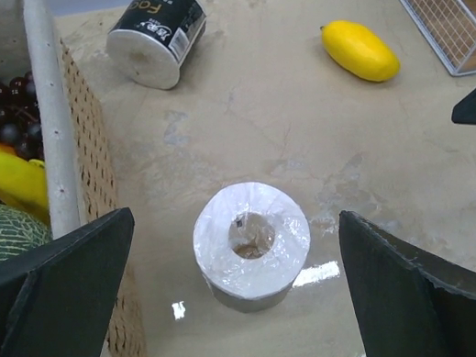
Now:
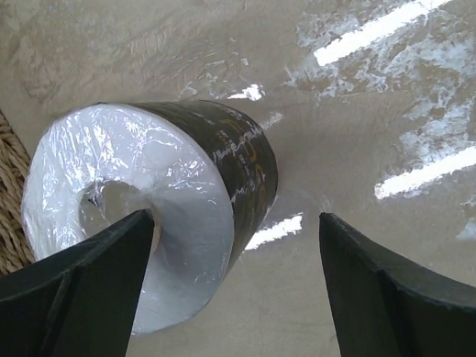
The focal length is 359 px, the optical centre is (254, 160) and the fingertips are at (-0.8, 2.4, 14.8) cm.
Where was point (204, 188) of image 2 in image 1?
[301, 223]
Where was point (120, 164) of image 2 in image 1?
[263, 203]
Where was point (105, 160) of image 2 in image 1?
[255, 202]
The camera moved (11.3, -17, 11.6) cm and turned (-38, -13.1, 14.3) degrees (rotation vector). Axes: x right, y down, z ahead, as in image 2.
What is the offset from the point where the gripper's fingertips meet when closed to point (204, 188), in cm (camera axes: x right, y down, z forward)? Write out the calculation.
In image 1: (301, 223)
Lens distortion: small
Without the rotation = (301, 223) rotated by (38, 13.1, -14.3) degrees = (386, -64)
Disparity in y = -64 - 188 = -252 px
Pixels from centre = -64 - 160 = -224 px
Depth = (focal length · move down - pixels from centre · move ahead) / disparity = (359 · (-17) - (-224) · 11.6) / (-252) = (-6103 - (-2598.4)) / (-252) = -3504.6 / (-252) = 13.9 cm
Right of the camera = (x - centre x) · depth / focal length = (204 - 254) · 13.9 / 359 = -1.9 cm
Down from the camera = (y - centre y) · depth / focal length = (188 - 160) · 13.9 / 359 = 1.1 cm
Offset = (right, down, depth) - fingertips = (-1.9, 1.1, 13.9) - (-0.8, 2.4, 14.8) = (-1.1, -1.3, -0.9) cm
If I closed now, would that point be between the fingertips? maybe
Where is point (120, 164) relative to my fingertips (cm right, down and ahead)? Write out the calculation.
In image 1: (263, 203)
Lens distortion: small
Without the rotation = (263, 203) rotated by (38, 13.1, -14.3) degrees = (336, -76)
Disparity in y = -76 - 164 = -240 px
Pixels from centre = -76 - 160 = -236 px
Depth = (focal length · move down - pixels from centre · move ahead) / disparity = (359 · (-17) - (-236) · 11.6) / (-240) = (-6103 - (-2737.6)) / (-240) = -3365.4 / (-240) = 14.0 cm
Right of the camera = (x - centre x) · depth / focal length = (120 - 254) · 14.0 / 359 = -5.2 cm
Down from the camera = (y - centre y) · depth / focal length = (164 - 160) · 14.0 / 359 = 0.2 cm
Offset = (right, down, depth) - fingertips = (-5.2, 0.2, 14.0) - (-0.8, 2.4, 14.8) = (-4.4, -2.2, -0.8) cm
If I closed now, would that point be between the fingertips? no
